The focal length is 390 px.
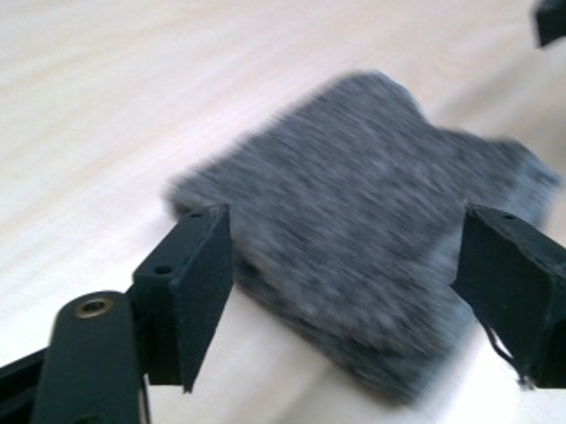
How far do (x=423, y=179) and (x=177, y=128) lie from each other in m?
0.14

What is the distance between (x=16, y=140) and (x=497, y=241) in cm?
24.1

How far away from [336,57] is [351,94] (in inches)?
3.12

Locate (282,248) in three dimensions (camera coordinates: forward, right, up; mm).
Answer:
(158, 0, -15)

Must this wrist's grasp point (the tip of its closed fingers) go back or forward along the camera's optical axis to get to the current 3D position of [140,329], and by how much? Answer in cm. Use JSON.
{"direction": "back", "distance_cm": 4.4}

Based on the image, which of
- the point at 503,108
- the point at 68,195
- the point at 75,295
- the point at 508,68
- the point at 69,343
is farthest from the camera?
the point at 508,68

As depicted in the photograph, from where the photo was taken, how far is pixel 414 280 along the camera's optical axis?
0.15 meters

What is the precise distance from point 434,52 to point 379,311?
0.24m

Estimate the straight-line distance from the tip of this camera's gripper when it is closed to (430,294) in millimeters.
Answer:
62

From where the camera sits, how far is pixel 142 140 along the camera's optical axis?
225 mm

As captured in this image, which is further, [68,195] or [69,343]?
[68,195]

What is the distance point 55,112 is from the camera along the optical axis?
0.23 meters

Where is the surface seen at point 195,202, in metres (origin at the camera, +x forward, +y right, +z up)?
(0.164, -0.036, 0.004)

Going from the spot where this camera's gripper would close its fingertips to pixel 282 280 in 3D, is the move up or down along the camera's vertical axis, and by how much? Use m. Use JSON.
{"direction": "down", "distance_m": 0.019}

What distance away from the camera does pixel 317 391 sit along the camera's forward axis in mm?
152

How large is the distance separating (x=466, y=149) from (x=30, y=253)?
0.22m

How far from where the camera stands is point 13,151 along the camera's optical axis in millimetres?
216

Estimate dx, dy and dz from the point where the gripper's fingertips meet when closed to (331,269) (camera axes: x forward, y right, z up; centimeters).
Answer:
(4.5, 0.2, -1.6)

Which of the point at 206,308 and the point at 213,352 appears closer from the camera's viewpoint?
the point at 206,308

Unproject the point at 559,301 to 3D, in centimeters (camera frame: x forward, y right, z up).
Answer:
(6.4, 4.9, -1.6)

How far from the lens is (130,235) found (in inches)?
7.44

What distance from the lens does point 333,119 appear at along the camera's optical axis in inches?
8.20

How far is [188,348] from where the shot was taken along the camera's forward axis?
0.242ft

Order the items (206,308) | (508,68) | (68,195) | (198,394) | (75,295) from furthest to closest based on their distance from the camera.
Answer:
1. (508,68)
2. (68,195)
3. (75,295)
4. (198,394)
5. (206,308)

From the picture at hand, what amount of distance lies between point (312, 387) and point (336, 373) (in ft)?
0.04

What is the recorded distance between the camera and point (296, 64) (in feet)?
0.90

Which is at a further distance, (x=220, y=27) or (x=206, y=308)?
(x=220, y=27)
